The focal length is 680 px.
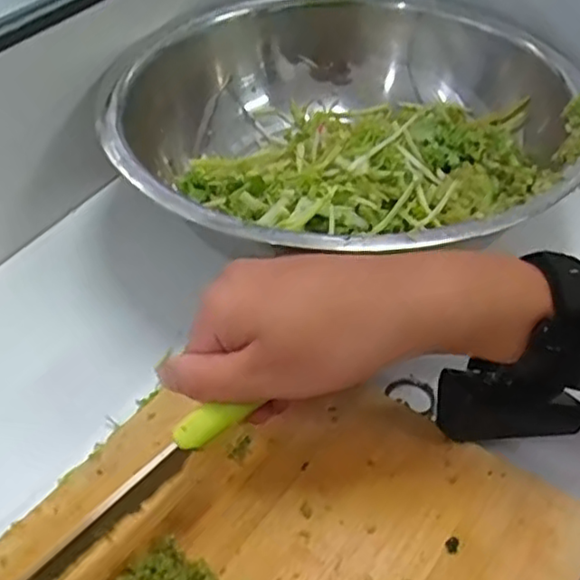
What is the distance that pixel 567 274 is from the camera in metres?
0.291

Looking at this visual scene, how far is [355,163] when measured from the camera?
17.38 inches

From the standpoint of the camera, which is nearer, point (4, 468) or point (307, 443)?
point (307, 443)

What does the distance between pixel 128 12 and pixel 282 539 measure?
1.764 ft

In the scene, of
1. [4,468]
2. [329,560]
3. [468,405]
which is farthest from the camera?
[4,468]

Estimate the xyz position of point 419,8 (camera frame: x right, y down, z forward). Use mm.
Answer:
(101, -219, 537)

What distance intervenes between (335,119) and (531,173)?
175mm

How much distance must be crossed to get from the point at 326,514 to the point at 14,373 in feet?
0.751

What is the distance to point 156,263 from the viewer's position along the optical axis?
0.443m

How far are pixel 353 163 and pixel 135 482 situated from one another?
24.2cm

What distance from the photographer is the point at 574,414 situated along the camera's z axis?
0.338 m

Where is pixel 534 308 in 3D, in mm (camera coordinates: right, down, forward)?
(105, 8, 290)

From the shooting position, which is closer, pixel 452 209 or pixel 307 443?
pixel 307 443

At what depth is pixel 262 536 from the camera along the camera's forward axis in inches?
12.07

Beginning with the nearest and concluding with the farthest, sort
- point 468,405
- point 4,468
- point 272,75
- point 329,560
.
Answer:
point 329,560 < point 468,405 < point 4,468 < point 272,75

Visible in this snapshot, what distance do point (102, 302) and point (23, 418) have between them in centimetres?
8.6

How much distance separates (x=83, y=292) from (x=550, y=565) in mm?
318

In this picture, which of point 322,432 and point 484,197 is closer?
point 322,432

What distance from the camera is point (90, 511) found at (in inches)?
12.59

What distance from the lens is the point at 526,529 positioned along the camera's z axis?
309 millimetres

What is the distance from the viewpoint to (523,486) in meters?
0.322

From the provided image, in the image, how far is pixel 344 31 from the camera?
51.6 cm

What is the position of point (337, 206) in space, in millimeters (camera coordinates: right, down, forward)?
(29, -51, 416)
